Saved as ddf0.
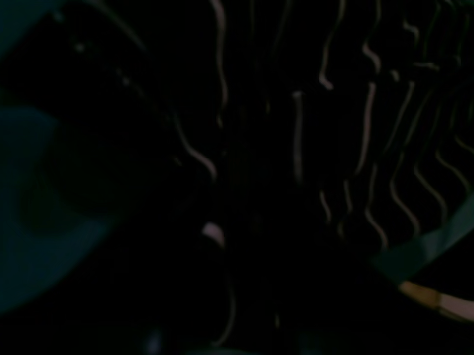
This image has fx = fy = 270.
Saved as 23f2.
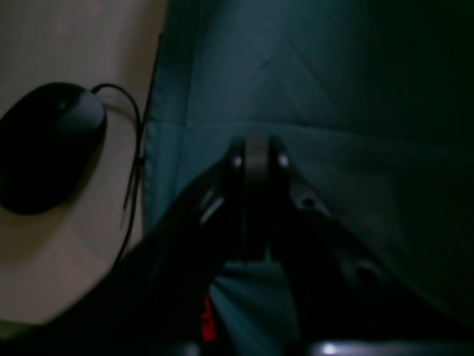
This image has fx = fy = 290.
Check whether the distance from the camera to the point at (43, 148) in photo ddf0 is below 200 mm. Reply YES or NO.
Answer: YES
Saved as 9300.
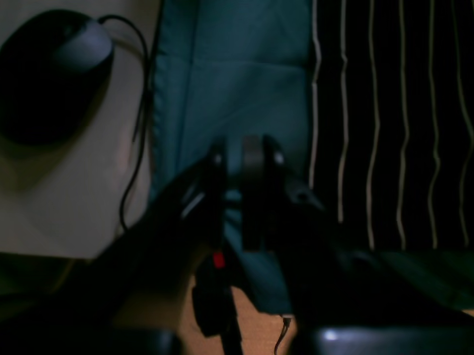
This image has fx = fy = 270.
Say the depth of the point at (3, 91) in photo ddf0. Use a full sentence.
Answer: The z-distance from the camera to the point at (3, 91) in photo ddf0 is 77 mm.
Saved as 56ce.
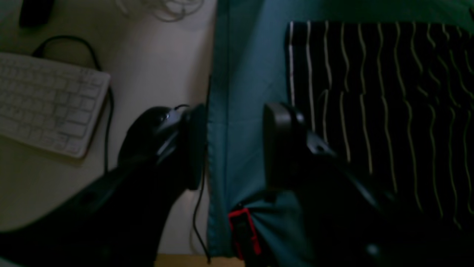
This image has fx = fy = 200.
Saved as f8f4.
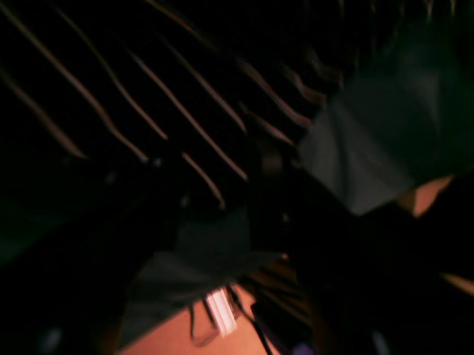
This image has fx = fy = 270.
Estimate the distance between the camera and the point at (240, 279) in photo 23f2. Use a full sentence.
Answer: The distance from the camera to the point at (240, 279) in photo 23f2 is 221 mm.
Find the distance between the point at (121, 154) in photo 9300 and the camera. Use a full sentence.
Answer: Along the camera's viewing axis, the point at (121, 154) in photo 9300 is 217 mm out.
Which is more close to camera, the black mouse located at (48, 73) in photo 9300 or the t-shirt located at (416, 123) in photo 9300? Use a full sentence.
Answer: Of the black mouse located at (48, 73) in photo 9300 and the t-shirt located at (416, 123) in photo 9300, the camera is closer to the black mouse.
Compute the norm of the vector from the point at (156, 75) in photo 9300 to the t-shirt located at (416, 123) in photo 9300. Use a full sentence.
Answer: A straight line from the point at (156, 75) in photo 9300 to the t-shirt located at (416, 123) in photo 9300 would be 221 mm long.
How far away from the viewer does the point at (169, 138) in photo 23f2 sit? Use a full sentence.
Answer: The point at (169, 138) in photo 23f2 sits 231 mm from the camera.
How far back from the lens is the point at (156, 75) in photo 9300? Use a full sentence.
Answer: The camera depth at the point at (156, 75) in photo 9300 is 211 mm.
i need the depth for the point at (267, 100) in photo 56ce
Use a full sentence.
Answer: From the lens, the point at (267, 100) in photo 56ce is about 288 mm away.
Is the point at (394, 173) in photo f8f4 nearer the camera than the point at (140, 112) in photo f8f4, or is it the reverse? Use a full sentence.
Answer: Depth-wise, of the point at (394, 173) in photo f8f4 and the point at (140, 112) in photo f8f4, the nearer is the point at (140, 112) in photo f8f4.
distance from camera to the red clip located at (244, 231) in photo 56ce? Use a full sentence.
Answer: The red clip located at (244, 231) in photo 56ce sits 231 mm from the camera.
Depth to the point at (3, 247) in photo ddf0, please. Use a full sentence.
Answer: Measured from the camera, the point at (3, 247) in photo ddf0 is 84 mm away.
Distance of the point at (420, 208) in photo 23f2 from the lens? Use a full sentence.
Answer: The point at (420, 208) in photo 23f2 sits 218 mm from the camera.
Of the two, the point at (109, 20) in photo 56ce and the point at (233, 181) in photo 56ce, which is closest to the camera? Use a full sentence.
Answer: For the point at (109, 20) in photo 56ce versus the point at (233, 181) in photo 56ce, closer to the camera is the point at (233, 181) in photo 56ce.
